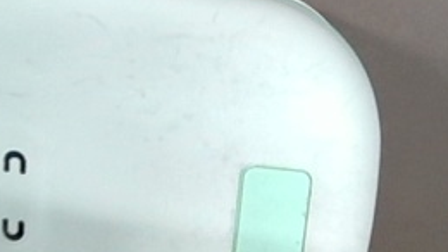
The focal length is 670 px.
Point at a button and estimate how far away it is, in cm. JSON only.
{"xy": [273, 223], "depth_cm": 24.3}
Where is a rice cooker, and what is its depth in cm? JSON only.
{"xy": [124, 171], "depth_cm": 23.7}
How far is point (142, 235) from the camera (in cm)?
24.2
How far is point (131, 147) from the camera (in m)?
0.235
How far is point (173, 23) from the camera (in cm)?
23.3
